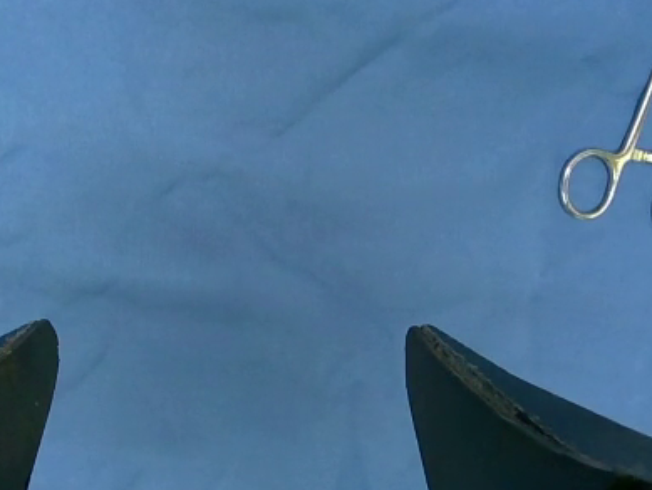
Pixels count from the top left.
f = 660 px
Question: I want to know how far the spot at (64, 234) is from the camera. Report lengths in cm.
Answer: About 25.8 centimeters.

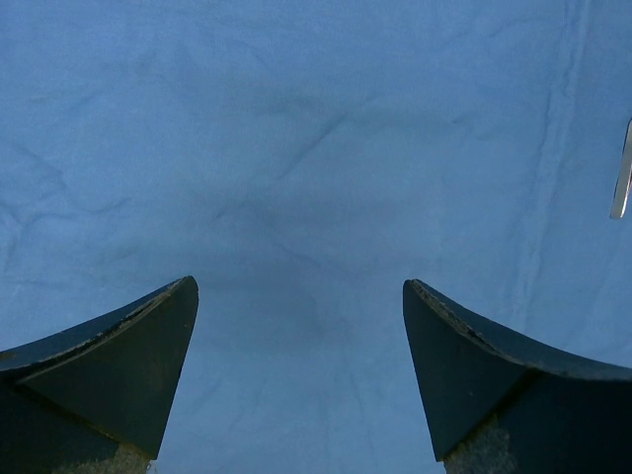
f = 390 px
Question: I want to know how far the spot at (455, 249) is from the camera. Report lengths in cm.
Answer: About 31.2 centimeters.

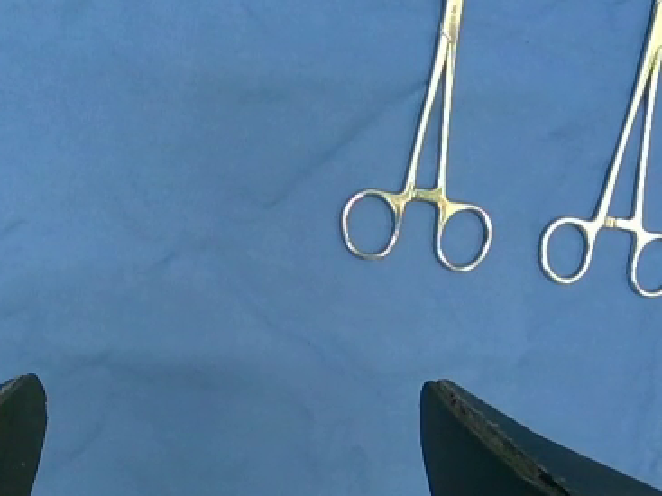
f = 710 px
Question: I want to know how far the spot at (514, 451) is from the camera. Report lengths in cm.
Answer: About 10.2 centimeters.

